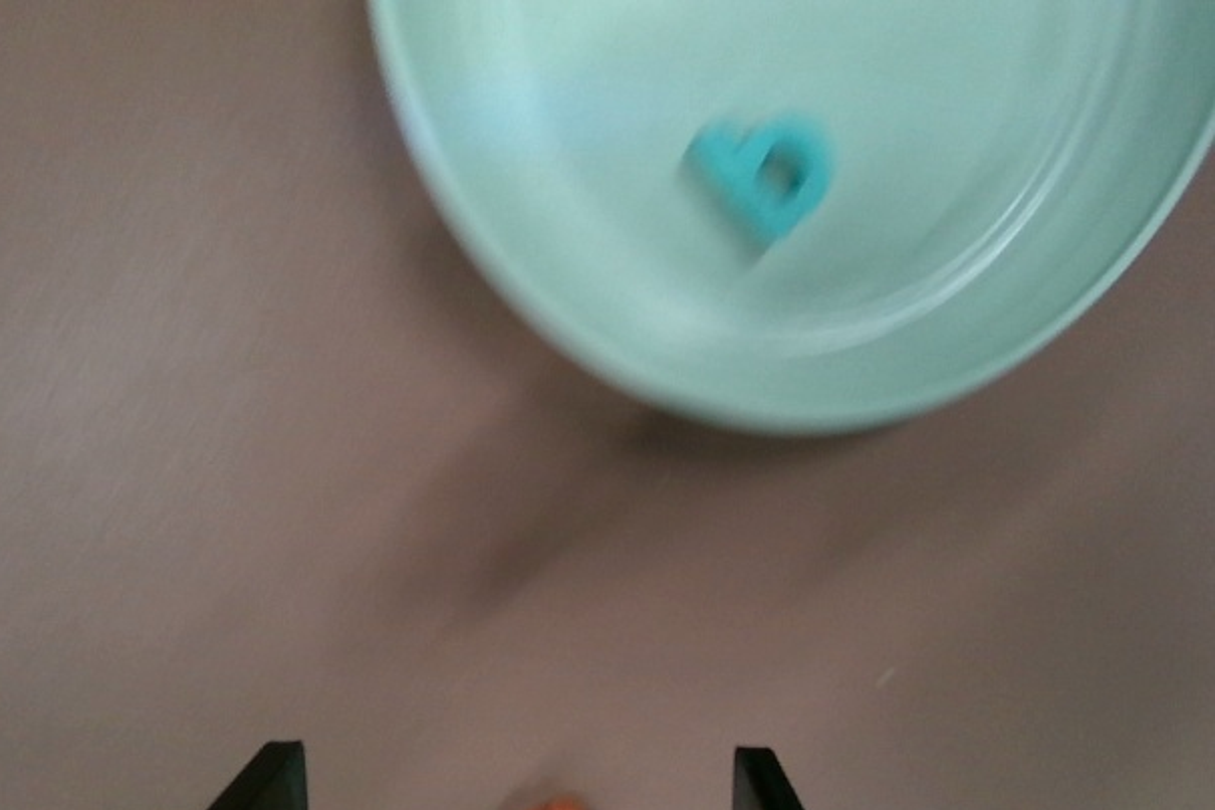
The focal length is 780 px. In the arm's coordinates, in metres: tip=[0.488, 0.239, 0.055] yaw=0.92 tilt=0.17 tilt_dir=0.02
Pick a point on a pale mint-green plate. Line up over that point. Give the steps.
Pale mint-green plate: pixel (1017, 139)
Going straight down, the gripper lands at: (513, 640)
Gap right in the picture ≈ 0.132 m
Gap up in the picture ≈ 0.133 m
Picture right, in the arm's axes = (cos(yaw), sin(yaw)) = (cos(0.92), sin(0.92)) = (0.606, 0.796)
Picture up, in the arm's axes = (-sin(yaw), cos(yaw)) = (-0.796, 0.606)
Move = gap right * picture right + gap up * picture up = 0.132 * (0.606, 0.796) + 0.133 * (-0.796, 0.606) = (-0.026, 0.186) m
New position = tip + move = (0.488, 0.239) + (-0.026, 0.186) = (0.462, 0.425) m
Length of the move = sqrt((-0.026)^2 + 0.186^2) = 0.188 m
Lined up before moving (within 0.02 m)? 0.188 >= 0.02, so no
